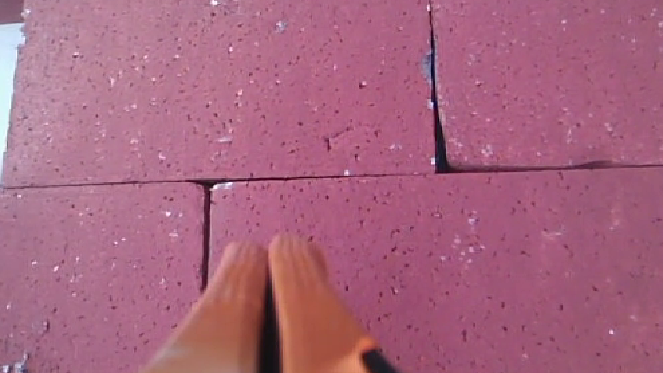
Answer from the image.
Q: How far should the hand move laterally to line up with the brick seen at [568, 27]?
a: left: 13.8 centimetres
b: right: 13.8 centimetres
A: b
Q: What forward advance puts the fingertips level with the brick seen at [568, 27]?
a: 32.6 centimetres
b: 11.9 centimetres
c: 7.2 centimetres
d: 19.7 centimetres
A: d
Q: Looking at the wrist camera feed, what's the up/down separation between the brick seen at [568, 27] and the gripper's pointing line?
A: up: 0.2 centimetres
